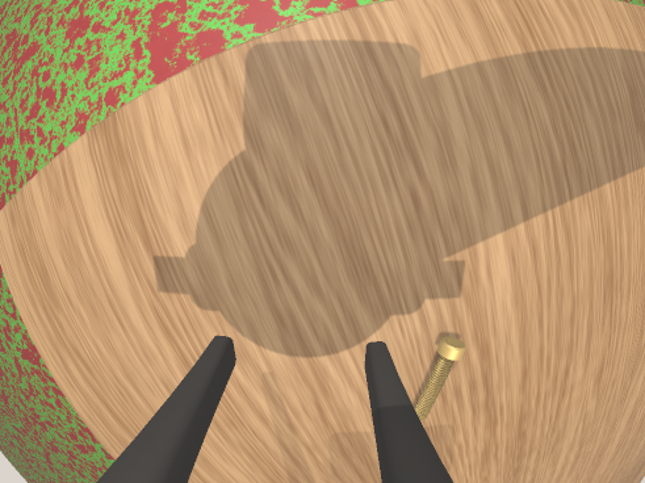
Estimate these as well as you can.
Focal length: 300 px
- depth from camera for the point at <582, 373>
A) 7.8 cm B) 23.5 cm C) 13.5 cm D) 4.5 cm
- C
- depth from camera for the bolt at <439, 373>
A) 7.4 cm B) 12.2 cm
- B
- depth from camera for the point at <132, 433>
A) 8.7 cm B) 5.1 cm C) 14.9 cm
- C
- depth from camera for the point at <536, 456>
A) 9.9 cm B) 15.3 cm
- B
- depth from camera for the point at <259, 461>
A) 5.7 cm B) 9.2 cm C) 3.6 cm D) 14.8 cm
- D
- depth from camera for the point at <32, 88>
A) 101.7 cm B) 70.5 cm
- B
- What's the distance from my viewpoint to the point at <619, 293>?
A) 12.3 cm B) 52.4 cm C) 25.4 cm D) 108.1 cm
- A
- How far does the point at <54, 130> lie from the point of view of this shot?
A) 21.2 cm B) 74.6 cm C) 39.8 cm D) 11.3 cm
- B
